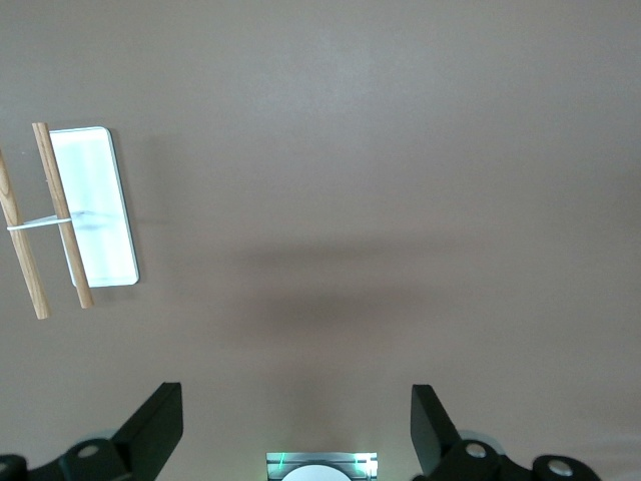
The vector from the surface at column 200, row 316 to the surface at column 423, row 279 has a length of 365 mm.
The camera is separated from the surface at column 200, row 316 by 639 mm.
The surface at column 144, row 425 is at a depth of 118 mm.
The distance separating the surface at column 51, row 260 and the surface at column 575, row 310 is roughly 843 mm.
